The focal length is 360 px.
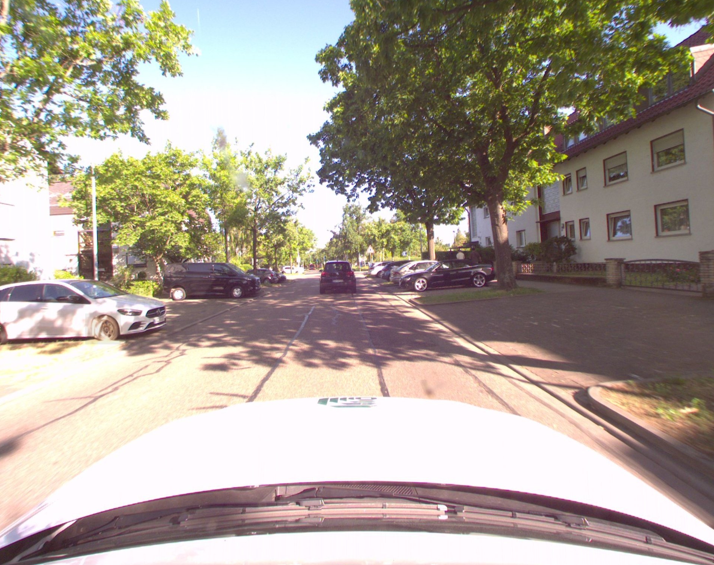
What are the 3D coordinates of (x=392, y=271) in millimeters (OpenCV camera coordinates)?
(1933, -617, 20459)

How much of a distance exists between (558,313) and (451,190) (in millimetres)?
8231

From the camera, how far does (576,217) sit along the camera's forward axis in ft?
71.3

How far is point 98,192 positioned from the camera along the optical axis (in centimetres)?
1704

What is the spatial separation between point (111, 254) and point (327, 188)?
1853cm

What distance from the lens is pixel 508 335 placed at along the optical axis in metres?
7.06

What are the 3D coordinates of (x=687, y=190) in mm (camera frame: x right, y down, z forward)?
(13101, -3634, 14880)

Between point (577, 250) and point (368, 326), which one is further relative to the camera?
point (577, 250)

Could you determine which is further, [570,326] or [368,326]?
[368,326]

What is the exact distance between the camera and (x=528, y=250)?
25439 mm

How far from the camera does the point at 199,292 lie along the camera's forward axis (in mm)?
18881

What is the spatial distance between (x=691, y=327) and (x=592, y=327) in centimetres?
142

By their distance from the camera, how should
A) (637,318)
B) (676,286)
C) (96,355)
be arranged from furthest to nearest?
1. (676,286)
2. (637,318)
3. (96,355)

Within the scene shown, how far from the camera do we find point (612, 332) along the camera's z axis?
22.1 ft

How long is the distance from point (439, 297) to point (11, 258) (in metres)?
17.9

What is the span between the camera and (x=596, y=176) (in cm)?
1973

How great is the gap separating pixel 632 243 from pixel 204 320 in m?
19.3

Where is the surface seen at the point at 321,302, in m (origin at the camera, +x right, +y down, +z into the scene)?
(-1.46, 0.74, 14.30)

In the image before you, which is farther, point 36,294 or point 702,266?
point 702,266

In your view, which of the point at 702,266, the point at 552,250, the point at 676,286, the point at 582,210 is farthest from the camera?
the point at 552,250

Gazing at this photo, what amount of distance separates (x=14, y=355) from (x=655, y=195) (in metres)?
22.5

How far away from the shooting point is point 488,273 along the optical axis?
1697 centimetres

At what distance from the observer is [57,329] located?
8532 millimetres
